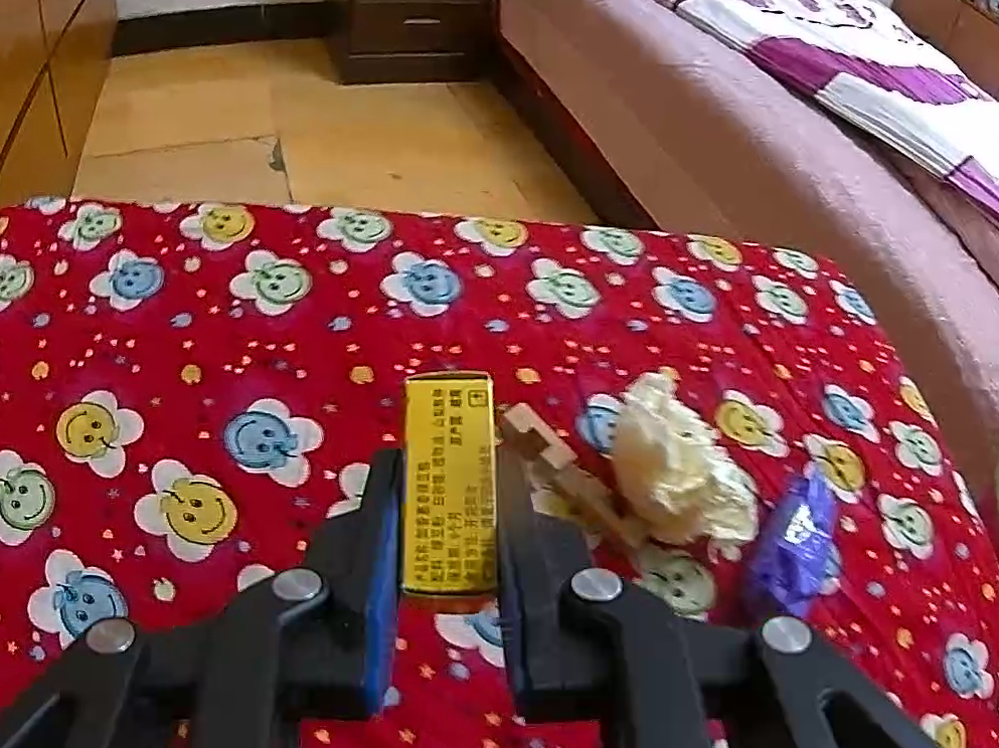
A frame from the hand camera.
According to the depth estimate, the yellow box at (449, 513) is 10 cm from the camera.
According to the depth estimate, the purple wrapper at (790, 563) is 19 cm from the camera.
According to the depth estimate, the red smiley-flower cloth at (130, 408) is 23 cm from the camera.
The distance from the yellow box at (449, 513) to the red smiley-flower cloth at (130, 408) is 18 cm.
